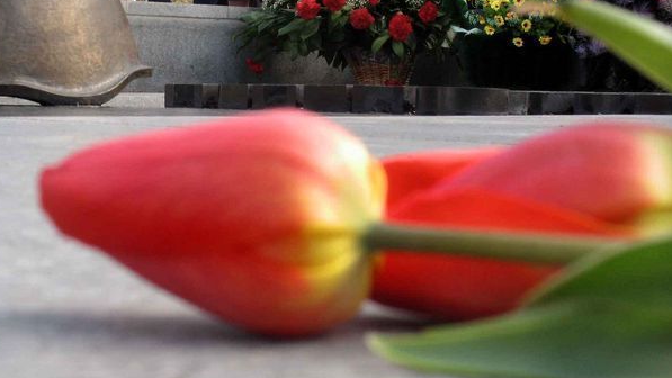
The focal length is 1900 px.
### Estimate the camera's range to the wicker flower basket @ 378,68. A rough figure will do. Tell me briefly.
The wicker flower basket @ 378,68 appears at a camera distance of 415 cm.

